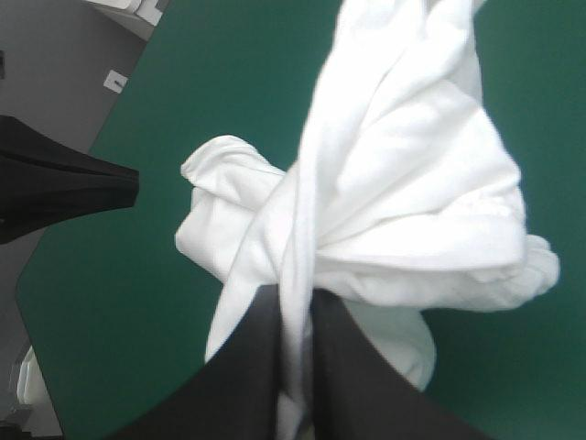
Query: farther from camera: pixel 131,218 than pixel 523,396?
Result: Yes.
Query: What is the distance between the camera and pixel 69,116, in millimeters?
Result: 1344 mm.
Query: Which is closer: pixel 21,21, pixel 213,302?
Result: Pixel 213,302.
